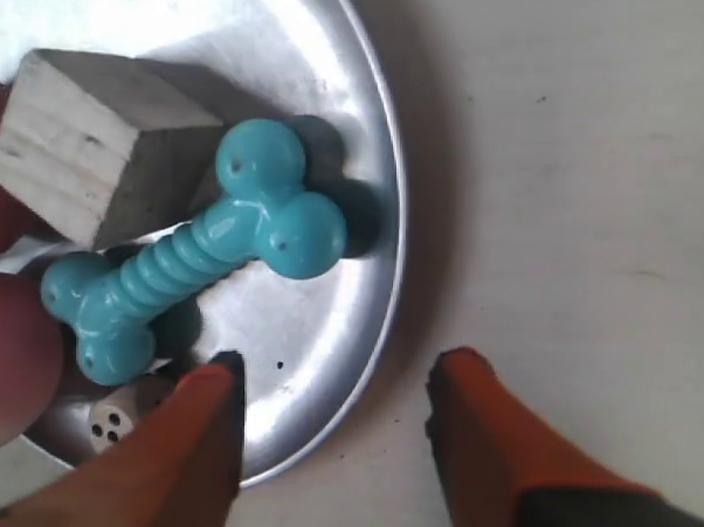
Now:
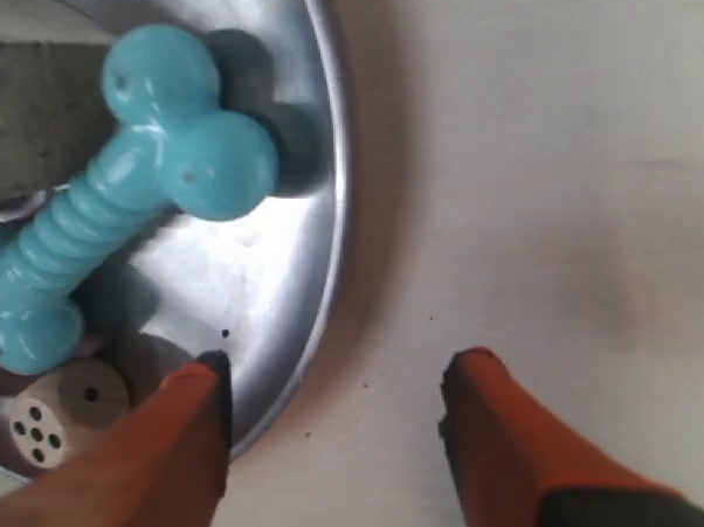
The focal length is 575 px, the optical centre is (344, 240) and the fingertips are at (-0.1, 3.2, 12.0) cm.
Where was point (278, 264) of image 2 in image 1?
[334, 311]
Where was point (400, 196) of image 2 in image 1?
[445, 253]
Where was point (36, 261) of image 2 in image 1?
[135, 293]
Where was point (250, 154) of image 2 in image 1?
[328, 227]
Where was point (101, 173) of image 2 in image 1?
[204, 229]
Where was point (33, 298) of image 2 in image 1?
[122, 322]
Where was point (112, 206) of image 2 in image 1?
[209, 257]
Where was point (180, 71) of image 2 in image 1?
[279, 159]
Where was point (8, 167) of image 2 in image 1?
[125, 221]
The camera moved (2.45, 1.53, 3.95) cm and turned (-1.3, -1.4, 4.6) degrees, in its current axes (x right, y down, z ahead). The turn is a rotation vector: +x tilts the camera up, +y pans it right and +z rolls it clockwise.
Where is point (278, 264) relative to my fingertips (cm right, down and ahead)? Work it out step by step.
Match in image 1: (334, 311)
Lens distortion: small
With the camera's turn undone = (334, 311) rotated by (1.3, 1.4, -4.6) degrees = (353, 298)
Parallax in x = 353 - 278 = 75 px
Pixels from centre = 353 - 344 = 9 px
Depth = (focal length * move right - pixels from centre * move ahead) / parallax = (575 * 2.45 - 9 * 3.95) / 75 = (1408.75 - 35.55) / 75 = 1373.2 / 75 = 18.3 cm
Right of the camera = (x - centre x) * depth / focal length = (278 - 344) * 18.3 / 575 = -2.1 cm
Down from the camera = (y - centre y) * depth / focal length = (264 - 240) * 18.3 / 575 = 0.8 cm
From the fingertips = (right, down, depth) - fingertips = (-2.1, 0.8, 18.3) - (-0.1, 3.2, 12.0) = (-2.0, -2.4, 6.3) cm
Between the fingers? no
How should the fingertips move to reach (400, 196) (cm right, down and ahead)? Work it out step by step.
Match in image 1: (445, 253)
Lens distortion: small
With the camera's turn undone = (445, 253) rotated by (1.3, 1.4, -4.6) degrees = (460, 231)
Parallax in x = 460 - 400 = 60 px
Pixels from centre = 460 - 344 = 116 px
Depth = (focal length * move right - pixels from centre * move ahead) / parallax = (575 * 2.45 - 116 * 3.95) / 60 = (1408.75 - 458.2) / 60 = 950.55 / 60 = 15.8 cm
Right of the camera = (x - centre x) * depth / focal length = (400 - 344) * 15.8 / 575 = 1.5 cm
Down from the camera = (y - centre y) * depth / focal length = (196 - 240) * 15.8 / 575 = -1.2 cm
From the fingertips = (right, down, depth) - fingertips = (1.5, -1.2, 15.8) - (-0.1, 3.2, 12.0) = (1.6, -4.4, 3.8) cm
Between the fingers? no
